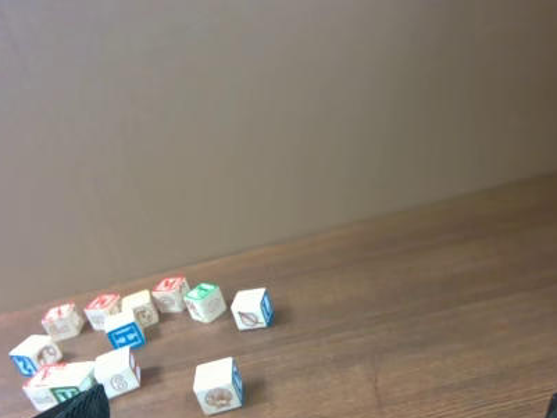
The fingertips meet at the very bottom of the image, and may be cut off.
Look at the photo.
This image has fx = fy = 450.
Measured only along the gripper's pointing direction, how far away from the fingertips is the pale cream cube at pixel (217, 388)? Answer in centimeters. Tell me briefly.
Looks like 19.9 cm.
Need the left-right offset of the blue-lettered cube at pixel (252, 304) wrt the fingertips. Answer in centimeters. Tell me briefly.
Maybe 7.5 cm to the left.
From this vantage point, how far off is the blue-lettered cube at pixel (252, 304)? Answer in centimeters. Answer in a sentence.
The depth is 44.4 cm.
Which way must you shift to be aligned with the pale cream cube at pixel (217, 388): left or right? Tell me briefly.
Left for the pale cream cube at pixel (217, 388).
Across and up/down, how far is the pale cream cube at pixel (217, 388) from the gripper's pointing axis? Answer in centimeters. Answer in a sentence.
You'd move 8.5 cm to the left and 17.1 cm down.
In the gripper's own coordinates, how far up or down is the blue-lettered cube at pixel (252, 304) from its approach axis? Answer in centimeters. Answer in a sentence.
Move 16.4 cm down.
